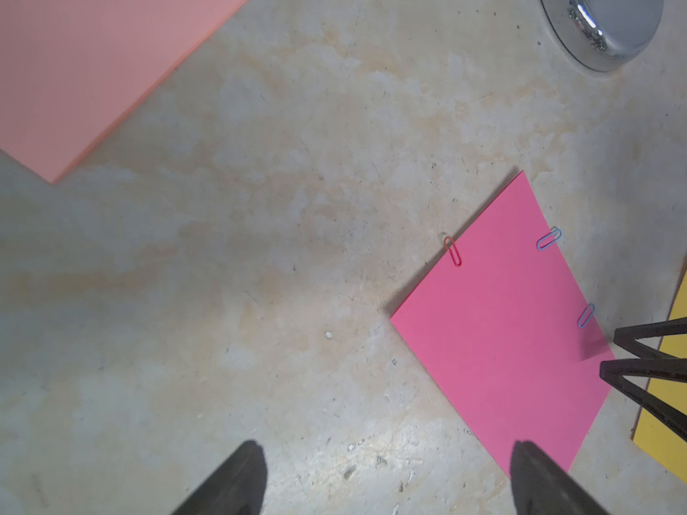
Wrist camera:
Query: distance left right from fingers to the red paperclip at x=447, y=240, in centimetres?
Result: right by 4.5 centimetres
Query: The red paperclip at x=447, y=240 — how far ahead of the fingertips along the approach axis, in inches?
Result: 5.1 inches
